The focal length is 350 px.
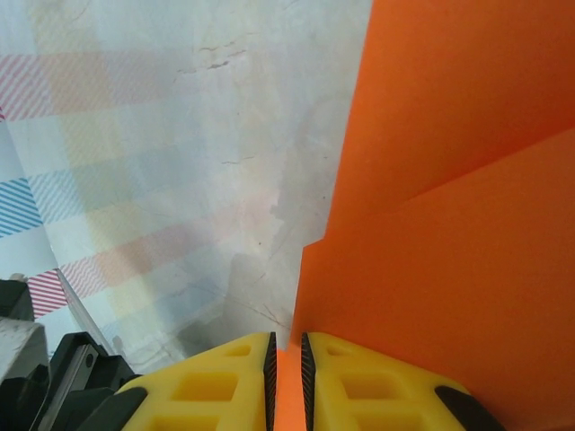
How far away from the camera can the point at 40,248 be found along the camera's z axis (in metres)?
0.596

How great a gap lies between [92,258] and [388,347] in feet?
1.069

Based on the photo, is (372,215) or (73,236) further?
(73,236)

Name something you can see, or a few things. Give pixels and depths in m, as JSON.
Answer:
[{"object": "paper", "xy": [449, 197], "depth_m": 0.056}]

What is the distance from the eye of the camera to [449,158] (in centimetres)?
5.5

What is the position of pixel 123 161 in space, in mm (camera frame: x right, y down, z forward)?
(-80, -28, 176)

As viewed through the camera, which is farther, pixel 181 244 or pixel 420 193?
pixel 181 244

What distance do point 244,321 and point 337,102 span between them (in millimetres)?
93

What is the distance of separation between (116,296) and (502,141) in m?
0.317

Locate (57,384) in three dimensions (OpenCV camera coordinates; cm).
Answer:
(-9.4, 7.0, 14.5)

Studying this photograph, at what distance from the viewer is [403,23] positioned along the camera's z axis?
0.054m

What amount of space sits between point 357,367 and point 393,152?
0.138ft

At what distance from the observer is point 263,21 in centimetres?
7.8

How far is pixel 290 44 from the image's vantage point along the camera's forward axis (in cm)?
7.5

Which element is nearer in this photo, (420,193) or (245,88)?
(420,193)

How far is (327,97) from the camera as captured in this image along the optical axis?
0.073m

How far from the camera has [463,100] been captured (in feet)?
0.167

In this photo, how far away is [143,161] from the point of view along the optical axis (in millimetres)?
157
